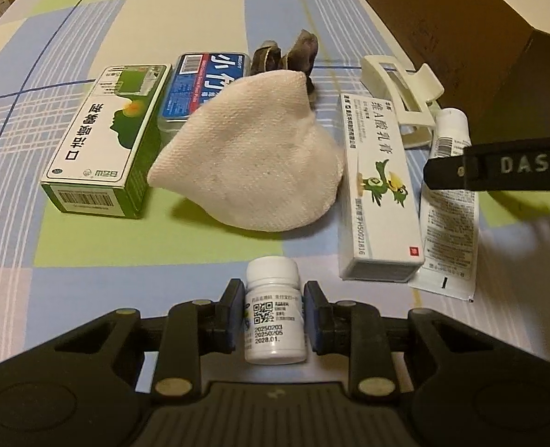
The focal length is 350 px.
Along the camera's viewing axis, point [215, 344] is 10.5 cm out.
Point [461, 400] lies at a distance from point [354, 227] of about 12.2 cm.
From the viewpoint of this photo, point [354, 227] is 17.1 cm away.
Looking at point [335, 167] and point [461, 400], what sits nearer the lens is point [461, 400].
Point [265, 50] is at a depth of 21.4 cm.
